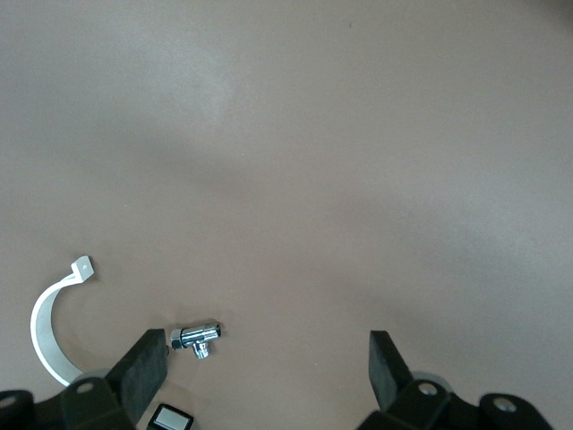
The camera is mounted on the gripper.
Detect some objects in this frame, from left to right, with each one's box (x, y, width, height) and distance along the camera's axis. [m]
white curved plastic hook: [30, 255, 64, 131], 0.441 m
chrome metal valve: [170, 322, 51, 37], 0.413 m

